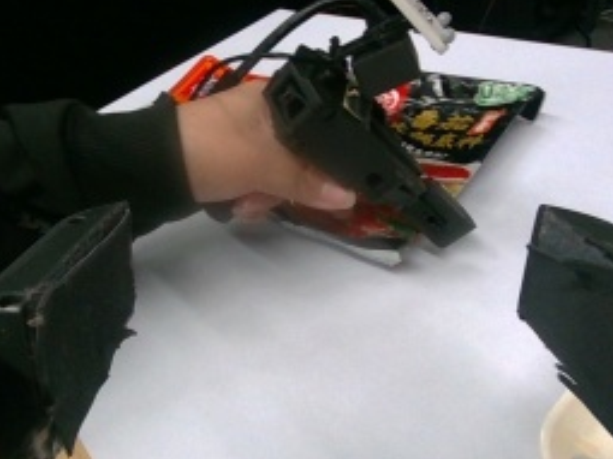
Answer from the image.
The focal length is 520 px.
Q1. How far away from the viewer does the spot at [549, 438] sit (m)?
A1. The camera is 0.184 m from the spot at [549, 438].

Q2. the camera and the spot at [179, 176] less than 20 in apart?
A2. yes

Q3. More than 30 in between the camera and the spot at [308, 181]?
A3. no

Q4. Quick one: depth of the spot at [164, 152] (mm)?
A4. It's 264 mm away.

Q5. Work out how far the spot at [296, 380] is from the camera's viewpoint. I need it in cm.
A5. 28.1 cm, roughly.

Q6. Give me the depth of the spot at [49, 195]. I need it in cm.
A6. Roughly 25.7 cm from the viewpoint.

